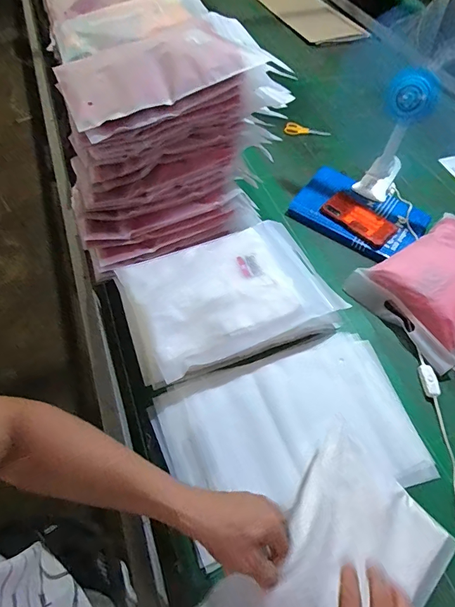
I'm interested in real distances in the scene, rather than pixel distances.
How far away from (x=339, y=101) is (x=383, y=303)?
33.01 inches

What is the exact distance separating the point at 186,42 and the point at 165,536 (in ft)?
2.476

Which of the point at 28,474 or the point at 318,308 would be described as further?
the point at 318,308

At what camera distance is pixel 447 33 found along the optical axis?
1.872 meters

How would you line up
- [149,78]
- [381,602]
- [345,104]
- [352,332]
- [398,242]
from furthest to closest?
[345,104] > [398,242] > [352,332] > [149,78] > [381,602]

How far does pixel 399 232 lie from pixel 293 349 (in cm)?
38.9

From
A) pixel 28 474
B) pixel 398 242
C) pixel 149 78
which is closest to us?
pixel 28 474

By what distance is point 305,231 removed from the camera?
895 millimetres

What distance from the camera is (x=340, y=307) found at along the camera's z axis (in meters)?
0.705

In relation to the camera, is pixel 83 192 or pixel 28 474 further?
pixel 83 192

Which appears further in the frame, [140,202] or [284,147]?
[284,147]

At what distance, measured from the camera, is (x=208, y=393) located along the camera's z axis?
65.9cm

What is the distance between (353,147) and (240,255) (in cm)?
57.3

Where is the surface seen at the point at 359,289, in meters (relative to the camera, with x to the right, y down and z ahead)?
(0.263, -0.027, 0.783)

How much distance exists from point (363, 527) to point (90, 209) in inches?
25.98

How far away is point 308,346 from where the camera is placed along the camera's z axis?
0.718 meters

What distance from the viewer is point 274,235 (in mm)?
790

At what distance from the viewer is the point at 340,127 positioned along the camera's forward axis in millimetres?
1210

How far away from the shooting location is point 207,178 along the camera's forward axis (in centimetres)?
72.5

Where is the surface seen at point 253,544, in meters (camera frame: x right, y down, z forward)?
(0.026, 0.243, 0.397)

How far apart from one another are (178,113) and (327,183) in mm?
462

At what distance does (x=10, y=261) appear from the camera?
7.395 feet

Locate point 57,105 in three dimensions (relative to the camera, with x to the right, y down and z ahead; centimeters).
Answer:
(-46.2, -53.8, 107.0)
